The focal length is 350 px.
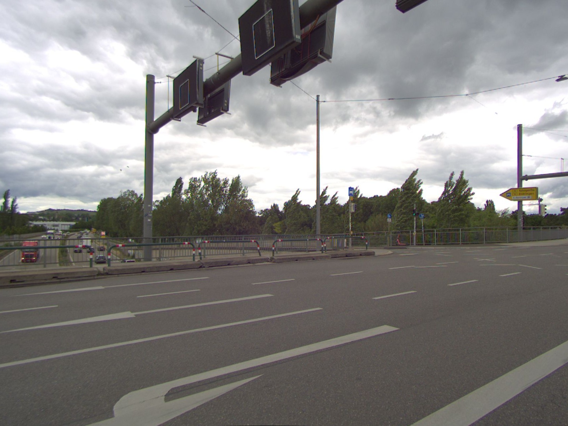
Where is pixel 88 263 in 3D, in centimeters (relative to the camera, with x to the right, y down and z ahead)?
(-727, 180, 1264)

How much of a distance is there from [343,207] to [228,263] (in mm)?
28746

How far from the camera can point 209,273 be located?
10995 millimetres

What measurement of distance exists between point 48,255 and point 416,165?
3891 cm

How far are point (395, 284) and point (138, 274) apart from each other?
763 cm

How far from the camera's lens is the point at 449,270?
11.3 metres

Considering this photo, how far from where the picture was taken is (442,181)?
31691mm

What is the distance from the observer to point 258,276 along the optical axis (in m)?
10.0

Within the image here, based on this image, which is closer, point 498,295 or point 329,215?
point 498,295

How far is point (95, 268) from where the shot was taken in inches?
424

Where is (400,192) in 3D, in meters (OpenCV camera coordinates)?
(11.66, -1.96, 35.56)

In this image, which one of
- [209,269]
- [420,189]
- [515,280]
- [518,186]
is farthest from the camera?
[420,189]

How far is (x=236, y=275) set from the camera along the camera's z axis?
10369 mm

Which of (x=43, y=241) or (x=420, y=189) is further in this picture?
(x=420, y=189)

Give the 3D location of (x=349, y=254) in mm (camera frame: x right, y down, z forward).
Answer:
(3287, 2007, 17777)

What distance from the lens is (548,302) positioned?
22.3ft

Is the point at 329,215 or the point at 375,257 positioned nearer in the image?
the point at 375,257

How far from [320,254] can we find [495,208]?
104 feet

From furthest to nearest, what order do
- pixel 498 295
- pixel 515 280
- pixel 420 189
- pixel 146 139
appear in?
pixel 420 189 > pixel 146 139 > pixel 515 280 > pixel 498 295

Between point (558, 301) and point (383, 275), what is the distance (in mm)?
4044

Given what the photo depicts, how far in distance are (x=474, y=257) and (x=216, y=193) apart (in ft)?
222

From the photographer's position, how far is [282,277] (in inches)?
390

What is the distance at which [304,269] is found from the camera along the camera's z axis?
11.6 metres
